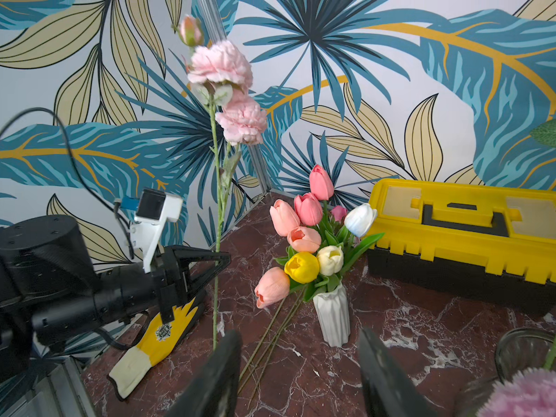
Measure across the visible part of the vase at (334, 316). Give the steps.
Actual size ≈ 5.5 cm
Opposite edges: (319, 321), (348, 313)
Size in the image = sqrt((348 - 319)^2 + (321 - 313)^2) = 30 px
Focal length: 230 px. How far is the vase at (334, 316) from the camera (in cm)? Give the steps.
Distance from the camera = focal length * actual size / size in the image = 230 * 5.5 / 30 = 42.2 cm
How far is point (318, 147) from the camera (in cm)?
72.8
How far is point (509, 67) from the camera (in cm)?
40.0
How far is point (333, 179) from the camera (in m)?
0.768
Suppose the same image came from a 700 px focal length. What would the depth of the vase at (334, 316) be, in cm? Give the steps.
Distance from the camera = focal length * actual size / size in the image = 700 * 5.5 / 30 = 128.3 cm
